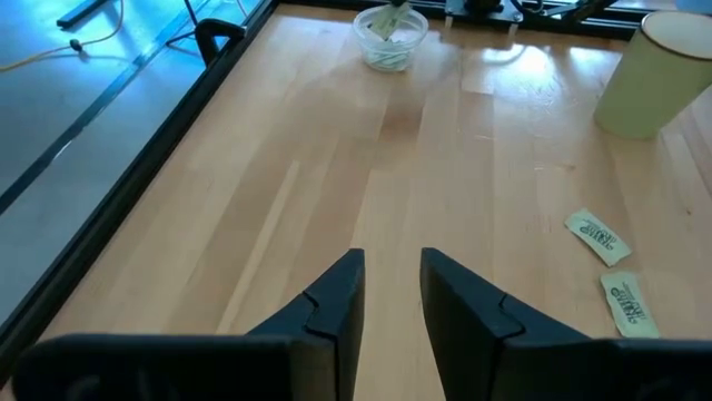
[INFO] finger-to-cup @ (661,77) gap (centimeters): 44.0
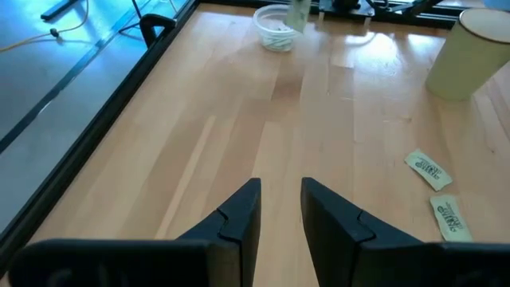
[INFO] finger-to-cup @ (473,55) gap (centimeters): 44.0
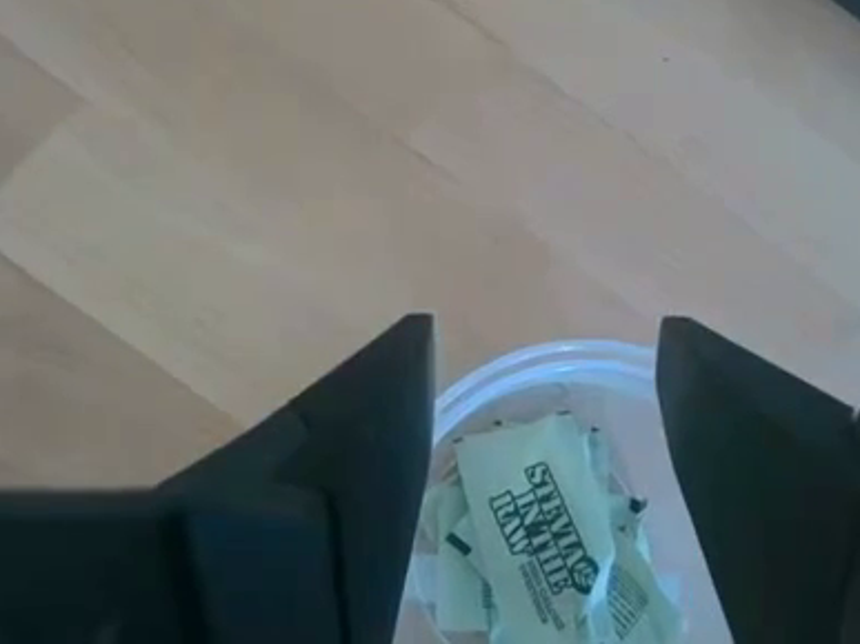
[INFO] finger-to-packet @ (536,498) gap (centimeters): 8.6
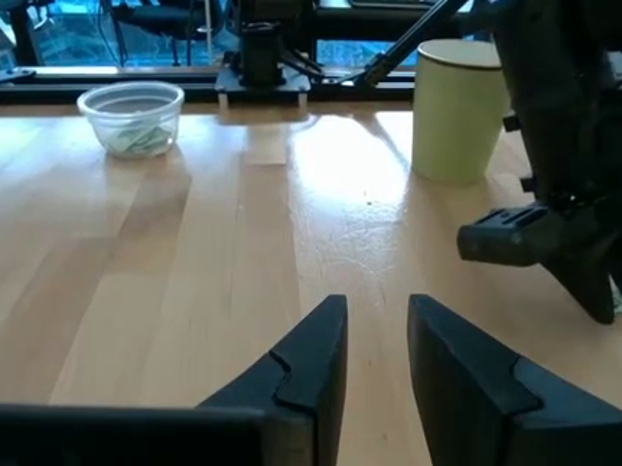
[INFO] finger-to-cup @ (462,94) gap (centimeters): 35.0
